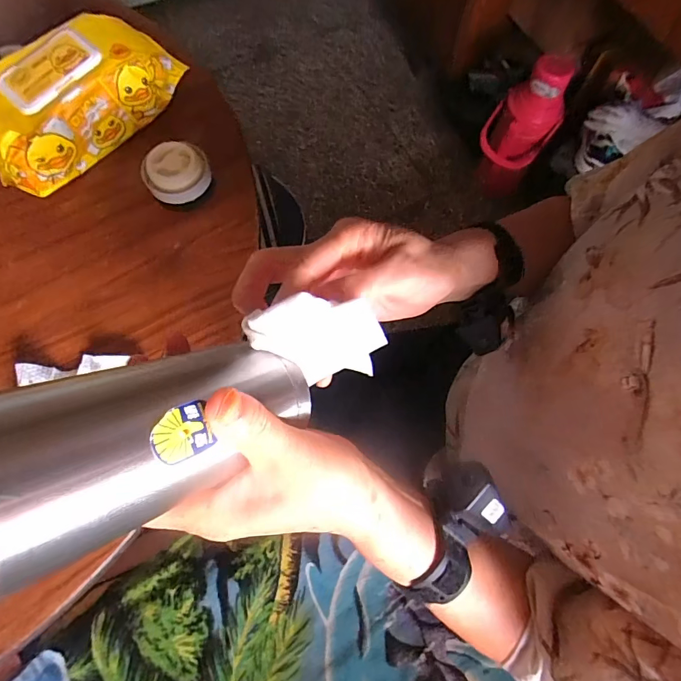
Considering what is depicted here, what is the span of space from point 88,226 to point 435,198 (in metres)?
1.09

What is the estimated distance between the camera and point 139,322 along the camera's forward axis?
409 millimetres

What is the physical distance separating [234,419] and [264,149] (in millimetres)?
1420

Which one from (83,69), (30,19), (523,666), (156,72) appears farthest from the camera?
(30,19)

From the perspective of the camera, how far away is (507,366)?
383 mm

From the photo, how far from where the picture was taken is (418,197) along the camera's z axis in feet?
4.35

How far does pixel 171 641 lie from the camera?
21.61 inches

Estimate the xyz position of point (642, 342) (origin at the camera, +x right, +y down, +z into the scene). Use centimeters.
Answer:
(18.7, 0.1, 26.1)

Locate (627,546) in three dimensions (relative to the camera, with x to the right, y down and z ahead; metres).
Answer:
(0.166, 0.119, 0.242)

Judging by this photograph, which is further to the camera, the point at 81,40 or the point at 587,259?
the point at 81,40

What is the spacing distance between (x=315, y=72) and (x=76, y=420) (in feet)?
5.62

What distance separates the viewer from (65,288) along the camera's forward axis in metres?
0.43

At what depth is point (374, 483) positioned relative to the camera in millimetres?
236

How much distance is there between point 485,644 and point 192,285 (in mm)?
390

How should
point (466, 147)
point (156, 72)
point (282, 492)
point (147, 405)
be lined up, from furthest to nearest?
point (466, 147) → point (156, 72) → point (282, 492) → point (147, 405)

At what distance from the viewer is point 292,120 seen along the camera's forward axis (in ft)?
4.83

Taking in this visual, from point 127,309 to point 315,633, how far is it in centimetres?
48.8

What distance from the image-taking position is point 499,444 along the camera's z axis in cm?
35.9

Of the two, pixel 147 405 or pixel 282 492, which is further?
pixel 282 492

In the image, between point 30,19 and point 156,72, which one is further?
point 30,19

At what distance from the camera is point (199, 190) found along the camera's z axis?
433 millimetres

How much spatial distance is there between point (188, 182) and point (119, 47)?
0.16 m

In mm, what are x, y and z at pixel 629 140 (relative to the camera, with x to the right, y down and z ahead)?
(682, -473, 991)
